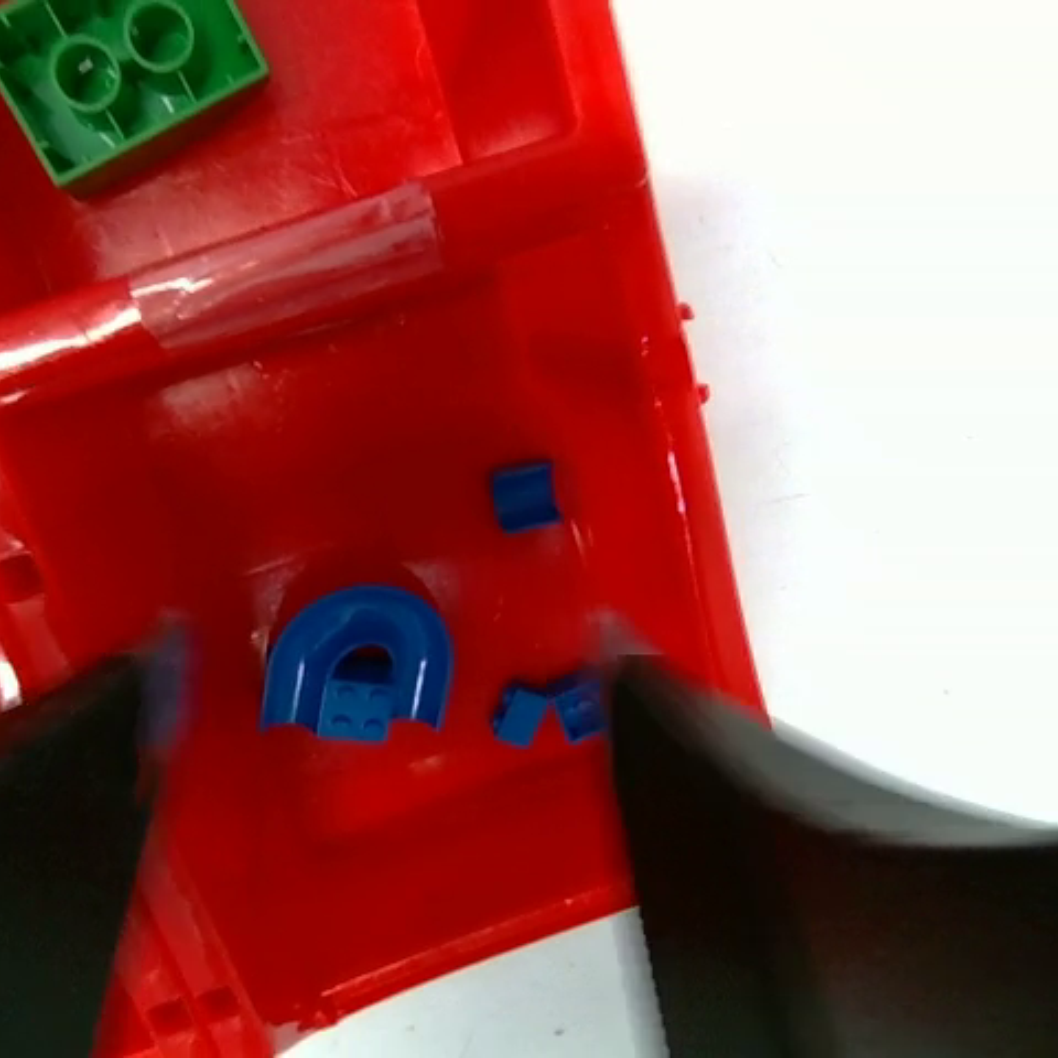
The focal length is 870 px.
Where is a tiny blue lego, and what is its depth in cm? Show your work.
Pixel: (519, 717)
Edges: (509, 743), (530, 688)
Size in pixels = √((530 − 509)² + (743 − 688)²) = 59 px
Actual size ≈ 1.6 cm
Distance from the camera = focal length × actual size / size in pixels = 870 × 1.6 / 59 = 23.6 cm
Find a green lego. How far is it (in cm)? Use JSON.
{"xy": [98, 78], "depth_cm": 16.7}
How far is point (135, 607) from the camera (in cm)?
16.7
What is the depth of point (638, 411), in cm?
14.7
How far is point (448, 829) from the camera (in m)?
0.237
